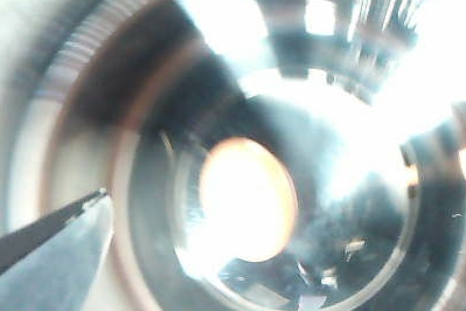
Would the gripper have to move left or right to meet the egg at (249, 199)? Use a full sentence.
To center on the egg at (249, 199), the arm must translate left.
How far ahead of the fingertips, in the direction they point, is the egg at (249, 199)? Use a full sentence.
The egg at (249, 199) lies ahead of the gripper tips, along the gripper axis, by 14.5 cm.
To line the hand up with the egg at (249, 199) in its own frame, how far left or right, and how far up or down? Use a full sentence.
The sideways and vertical offset from the gripper's axis to the egg at (249, 199) is 3.1 cm left and 8.7 cm down.
